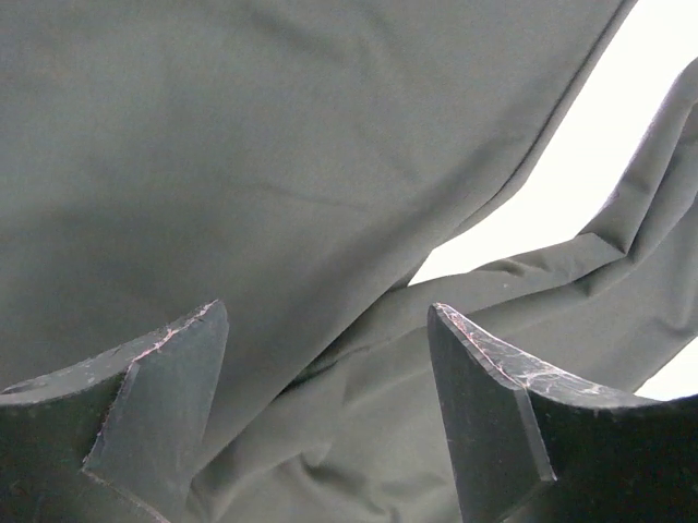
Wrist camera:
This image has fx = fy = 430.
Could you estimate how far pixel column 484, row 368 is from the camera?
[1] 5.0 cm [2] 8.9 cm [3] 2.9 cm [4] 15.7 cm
[2]
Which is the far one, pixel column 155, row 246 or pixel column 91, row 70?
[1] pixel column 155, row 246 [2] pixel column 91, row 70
[1]
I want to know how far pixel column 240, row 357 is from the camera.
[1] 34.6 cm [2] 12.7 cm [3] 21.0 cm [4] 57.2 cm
[3]
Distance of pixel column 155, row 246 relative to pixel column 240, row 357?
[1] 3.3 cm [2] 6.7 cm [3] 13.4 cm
[2]
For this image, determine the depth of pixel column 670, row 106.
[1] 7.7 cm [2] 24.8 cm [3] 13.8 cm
[2]
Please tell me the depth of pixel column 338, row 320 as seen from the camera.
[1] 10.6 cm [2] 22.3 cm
[2]
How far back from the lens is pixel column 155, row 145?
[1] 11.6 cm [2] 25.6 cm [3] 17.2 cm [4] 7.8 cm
[3]
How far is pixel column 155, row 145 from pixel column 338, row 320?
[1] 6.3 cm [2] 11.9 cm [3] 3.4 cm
[2]
